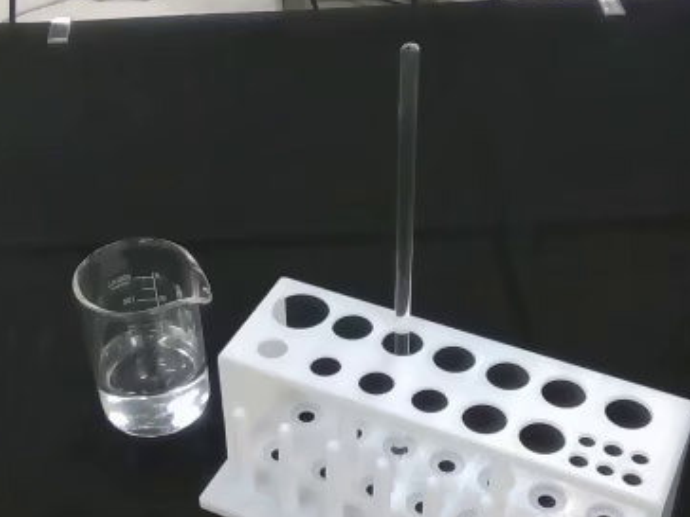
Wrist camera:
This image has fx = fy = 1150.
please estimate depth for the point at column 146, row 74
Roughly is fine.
Approx. 39 inches.

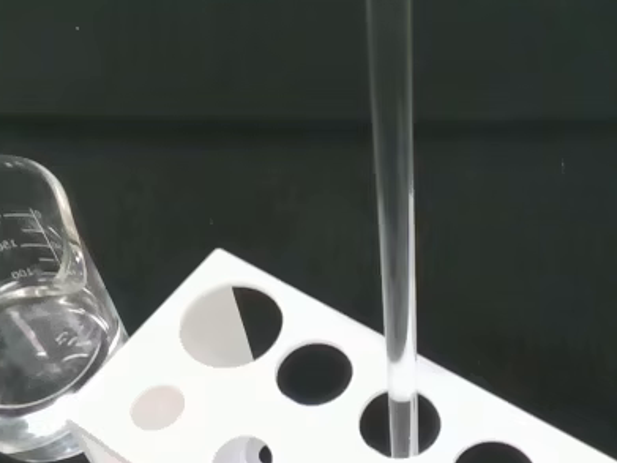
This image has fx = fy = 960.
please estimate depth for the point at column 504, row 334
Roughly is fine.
Approx. 15 inches.

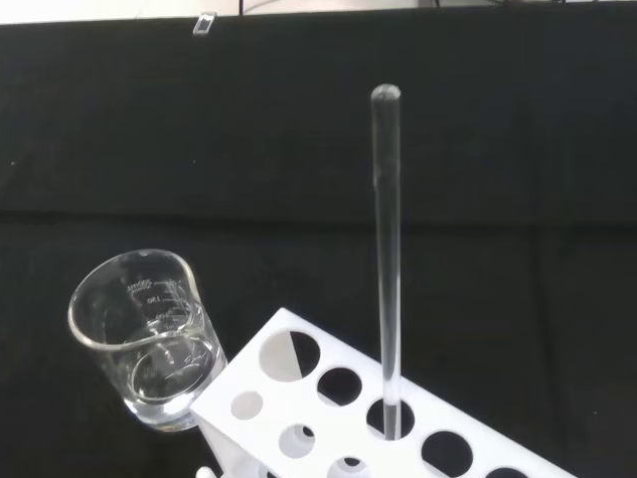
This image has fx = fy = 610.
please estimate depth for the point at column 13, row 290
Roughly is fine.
Approx. 19 inches.

